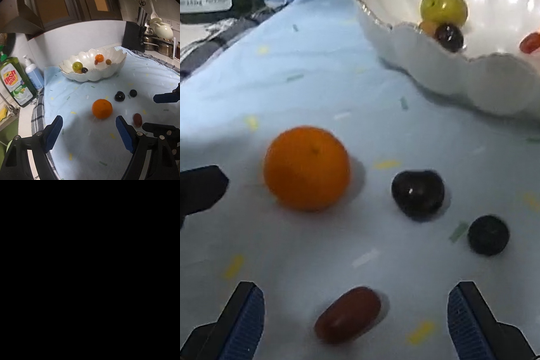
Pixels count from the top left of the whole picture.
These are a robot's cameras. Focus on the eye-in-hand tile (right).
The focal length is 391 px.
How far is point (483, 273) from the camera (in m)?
0.18
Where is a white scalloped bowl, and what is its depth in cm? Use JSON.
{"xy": [509, 93], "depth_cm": 22.8}
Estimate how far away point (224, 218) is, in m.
0.20
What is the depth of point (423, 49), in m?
0.23
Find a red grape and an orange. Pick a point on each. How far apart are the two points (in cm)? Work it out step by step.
Red grape: at (348, 315), depth ≈ 15.5 cm
Orange: at (308, 167), depth ≈ 19.3 cm
Offset across the image ≈ 6.5 cm
Depth offset = 19.3 − 15.5 = 3.8 cm
Total distance = √(offset across the image² + depth offset²) = √(6.5² + 3.8²) = 7.5 cm
